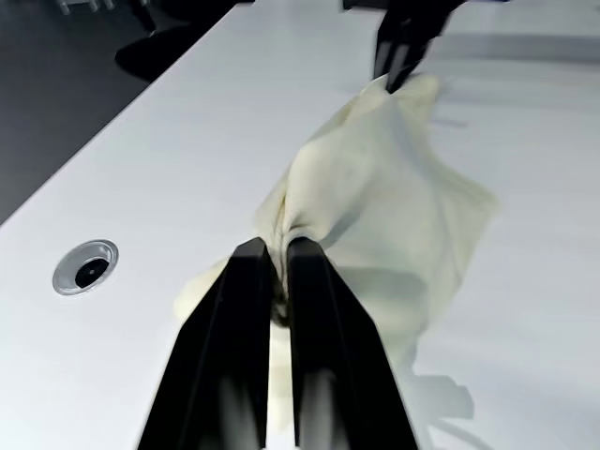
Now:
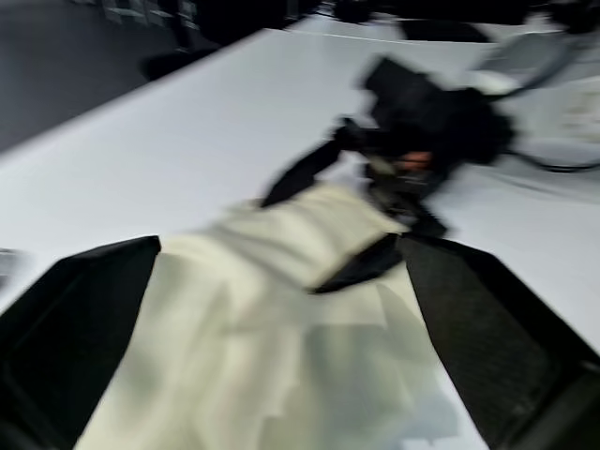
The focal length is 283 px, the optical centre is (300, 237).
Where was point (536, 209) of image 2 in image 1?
[500, 144]
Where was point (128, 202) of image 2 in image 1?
[169, 198]
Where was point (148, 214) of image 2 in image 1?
[188, 205]
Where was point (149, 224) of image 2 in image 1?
[192, 212]
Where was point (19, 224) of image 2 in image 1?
[89, 231]
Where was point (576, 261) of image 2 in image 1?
[530, 182]
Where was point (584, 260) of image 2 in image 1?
[537, 180]
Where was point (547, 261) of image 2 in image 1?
[506, 186]
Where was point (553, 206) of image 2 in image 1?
[515, 139]
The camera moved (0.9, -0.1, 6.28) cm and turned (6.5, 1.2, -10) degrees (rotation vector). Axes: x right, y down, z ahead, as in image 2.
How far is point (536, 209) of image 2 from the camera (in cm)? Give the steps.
In image 1: (500, 144)
Lens distortion: small
With the camera's turn undone = (500, 144) rotated by (-6.5, -1.2, 10) degrees = (497, 213)
Disparity in x = 497 − 536 = -39 px
Pixels from centre = 497 − 300 = 197 px
Depth = (focal length × move right − pixels from centre × move ahead) / disparity = (283 × 0.9 − 197 × 6.28) / (-39) = (254.7 − 1237.16) / (-39) = -982.46 / (-39) = 25.2 cm
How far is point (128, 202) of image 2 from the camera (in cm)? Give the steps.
In image 1: (169, 198)
Lens distortion: small
With the camera's turn undone = (169, 198) rotated by (-6.5, -1.2, 10) degrees = (170, 207)
Disparity in x = 170 − 128 = 42 px
Pixels from centre = 170 − 300 = -130 px
Depth = (focal length × move right − pixels from centre × move ahead) / disparity = (283 × 0.9 − (-130) × 6.28) / 42 = (254.7 − (-816.4)) / 42 = 1071.1 / 42 = 25.5 cm
